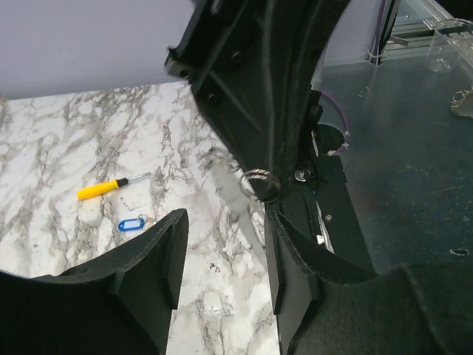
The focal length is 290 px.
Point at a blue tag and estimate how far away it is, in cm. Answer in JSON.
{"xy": [135, 223], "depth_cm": 52.0}
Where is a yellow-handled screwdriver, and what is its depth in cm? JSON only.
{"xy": [99, 188], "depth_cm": 56.2}
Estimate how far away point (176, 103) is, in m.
0.72
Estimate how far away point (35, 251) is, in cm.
50.9
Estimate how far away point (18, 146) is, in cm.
68.1
